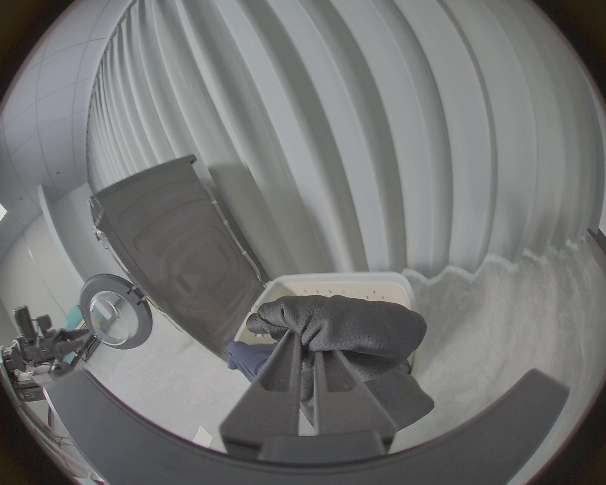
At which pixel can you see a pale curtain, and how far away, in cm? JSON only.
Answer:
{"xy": [378, 126], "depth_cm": 41.6}

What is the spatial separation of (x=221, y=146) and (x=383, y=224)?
750 mm

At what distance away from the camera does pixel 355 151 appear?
474 millimetres

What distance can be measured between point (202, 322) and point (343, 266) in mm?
614

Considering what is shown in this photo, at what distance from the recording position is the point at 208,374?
0.607 meters

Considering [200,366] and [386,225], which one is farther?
[200,366]

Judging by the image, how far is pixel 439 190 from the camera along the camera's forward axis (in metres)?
0.430

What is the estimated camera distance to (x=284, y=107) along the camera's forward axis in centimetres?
44.6

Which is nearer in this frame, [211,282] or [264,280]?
[211,282]

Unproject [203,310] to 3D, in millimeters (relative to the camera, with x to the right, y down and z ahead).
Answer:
(-350, 240, 497)

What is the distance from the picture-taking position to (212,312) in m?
0.525

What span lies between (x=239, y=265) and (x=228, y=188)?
1.151 feet

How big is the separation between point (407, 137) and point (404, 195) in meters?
0.211

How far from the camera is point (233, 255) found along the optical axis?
655mm

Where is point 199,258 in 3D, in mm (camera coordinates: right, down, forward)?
(-366, 57, 521)

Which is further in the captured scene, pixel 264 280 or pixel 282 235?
pixel 264 280

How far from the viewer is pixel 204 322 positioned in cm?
49.0

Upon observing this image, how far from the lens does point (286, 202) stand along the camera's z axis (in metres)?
0.678
